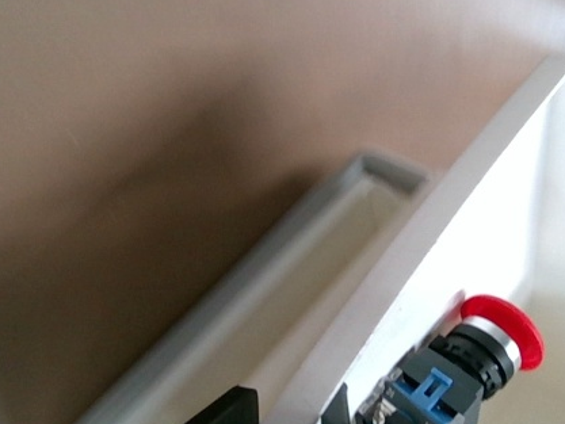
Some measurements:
What is the distance between the camera and the surface at (229, 294)?
Approx. 317 mm
Is the surface at (543, 80) farther from the camera than the surface at (202, 278), or is it the other way around?
The surface at (202, 278)
How far away from the viewer does the surface at (427, 61) sit?
Approx. 386 mm
From the camera's point of view, is the surface at (119, 194) or the surface at (412, 394) farther away?
The surface at (119, 194)
How far does the surface at (466, 281) lie from the point of view of this shot?
Approx. 239 mm
In three-dimensional space, how far apart are the surface at (119, 194) and the surface at (412, 394)?
Approx. 157 mm
